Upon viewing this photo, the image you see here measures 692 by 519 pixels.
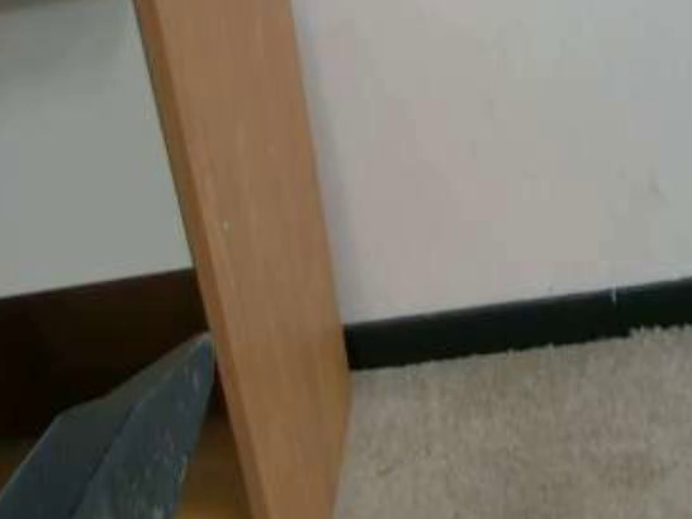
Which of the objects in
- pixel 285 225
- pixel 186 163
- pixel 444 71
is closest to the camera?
pixel 186 163

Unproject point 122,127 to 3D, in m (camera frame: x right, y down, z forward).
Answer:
(-0.136, -0.061, 0.396)

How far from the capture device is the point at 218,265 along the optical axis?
0.421m

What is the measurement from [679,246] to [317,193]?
0.469m

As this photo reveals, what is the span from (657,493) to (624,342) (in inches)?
8.83

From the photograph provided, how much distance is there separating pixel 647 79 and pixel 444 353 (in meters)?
0.367

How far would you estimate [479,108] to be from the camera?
727 millimetres

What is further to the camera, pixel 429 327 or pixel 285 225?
pixel 429 327

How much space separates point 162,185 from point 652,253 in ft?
2.062

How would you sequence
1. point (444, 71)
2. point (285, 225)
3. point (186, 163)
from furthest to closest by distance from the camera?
point (444, 71), point (285, 225), point (186, 163)

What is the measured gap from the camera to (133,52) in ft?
1.239

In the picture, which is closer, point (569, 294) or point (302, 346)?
point (302, 346)

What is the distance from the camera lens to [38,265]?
0.439 m

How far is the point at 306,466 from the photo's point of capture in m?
0.571

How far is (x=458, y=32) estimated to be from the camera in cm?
70.2

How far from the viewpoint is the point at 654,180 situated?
2.405 ft

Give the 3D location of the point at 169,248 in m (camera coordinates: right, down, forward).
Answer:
(-0.115, -0.005, 0.420)

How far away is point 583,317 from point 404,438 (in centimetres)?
28.0

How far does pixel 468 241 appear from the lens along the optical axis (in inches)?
30.93

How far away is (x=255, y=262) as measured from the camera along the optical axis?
492mm

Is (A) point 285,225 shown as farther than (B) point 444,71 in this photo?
No

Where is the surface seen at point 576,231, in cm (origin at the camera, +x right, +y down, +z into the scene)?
(29.6, -2.8, 76.6)

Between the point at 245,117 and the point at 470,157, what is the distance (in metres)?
0.340
